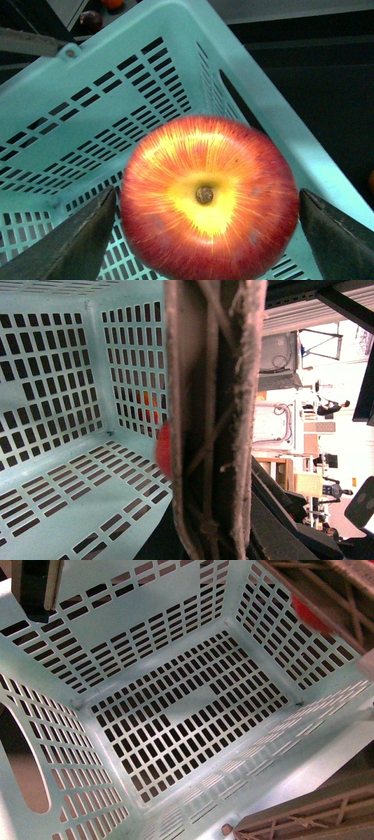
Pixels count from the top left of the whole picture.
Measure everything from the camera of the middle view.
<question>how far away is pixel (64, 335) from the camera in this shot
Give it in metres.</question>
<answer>0.288m.</answer>
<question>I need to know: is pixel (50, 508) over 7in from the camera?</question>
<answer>Yep.</answer>
